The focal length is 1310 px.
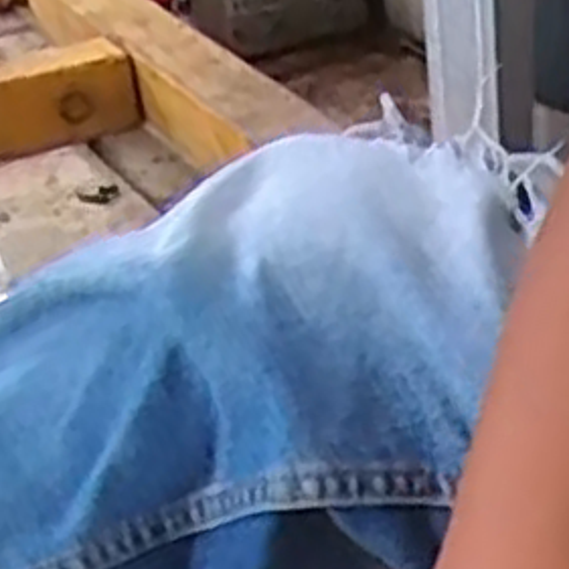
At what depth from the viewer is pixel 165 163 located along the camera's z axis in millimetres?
1391

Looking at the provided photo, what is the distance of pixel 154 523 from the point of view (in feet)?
1.48

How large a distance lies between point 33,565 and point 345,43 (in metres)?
1.25

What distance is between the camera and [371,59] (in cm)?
159.9

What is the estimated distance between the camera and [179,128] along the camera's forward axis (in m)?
1.17

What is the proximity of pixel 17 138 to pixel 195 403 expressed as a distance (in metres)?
0.82

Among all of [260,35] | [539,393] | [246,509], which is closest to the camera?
[539,393]

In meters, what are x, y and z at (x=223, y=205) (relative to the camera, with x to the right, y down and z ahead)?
(-0.022, -0.028, 0.474)

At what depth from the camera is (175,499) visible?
45.2cm

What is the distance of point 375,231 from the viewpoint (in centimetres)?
44.4

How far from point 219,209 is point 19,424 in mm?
103

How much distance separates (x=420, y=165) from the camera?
453 mm

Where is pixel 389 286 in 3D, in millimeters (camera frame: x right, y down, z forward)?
(35, 1, 435)

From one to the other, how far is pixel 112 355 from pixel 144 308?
0.03m

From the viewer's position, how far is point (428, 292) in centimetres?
42.9

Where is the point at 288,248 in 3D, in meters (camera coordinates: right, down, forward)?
(0.002, -0.013, 0.451)

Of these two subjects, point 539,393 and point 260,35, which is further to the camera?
point 260,35

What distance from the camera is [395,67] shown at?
1567mm

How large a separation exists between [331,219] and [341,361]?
52 millimetres

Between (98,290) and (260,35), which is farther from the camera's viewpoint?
(260,35)

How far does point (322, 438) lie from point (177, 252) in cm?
8.6

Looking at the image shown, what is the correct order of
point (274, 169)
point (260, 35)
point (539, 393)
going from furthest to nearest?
point (260, 35) → point (274, 169) → point (539, 393)

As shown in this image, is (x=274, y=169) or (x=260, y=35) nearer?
(x=274, y=169)
